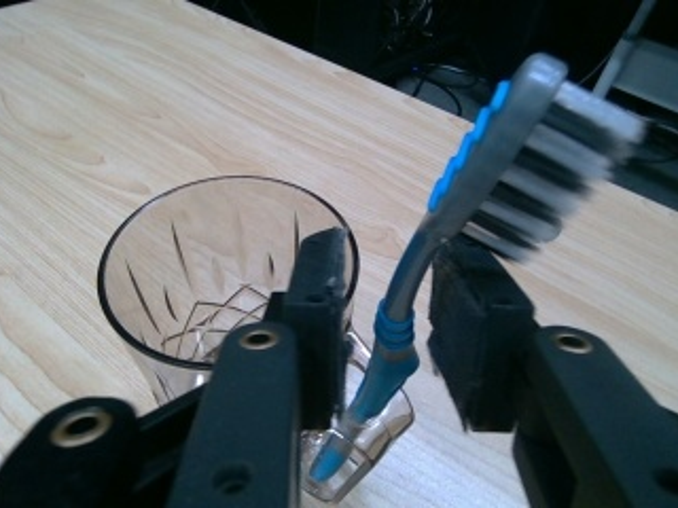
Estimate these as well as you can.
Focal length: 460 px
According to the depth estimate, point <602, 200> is 337 millimetres from the camera.
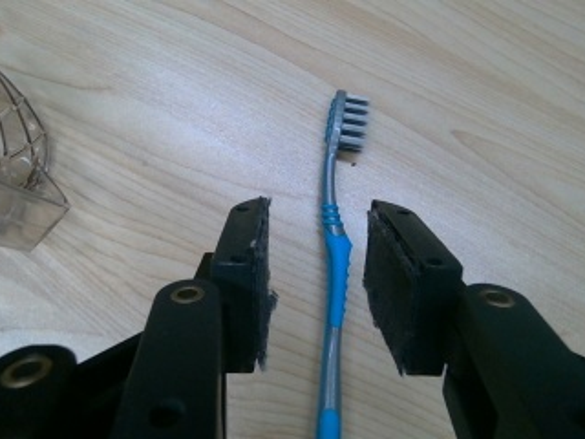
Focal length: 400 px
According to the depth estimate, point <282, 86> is 193 millimetres from the camera.
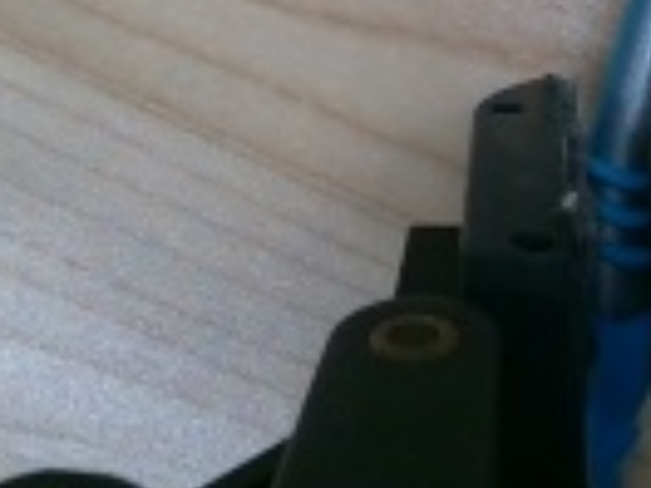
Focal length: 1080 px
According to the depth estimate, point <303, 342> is 114 millimetres from the camera.
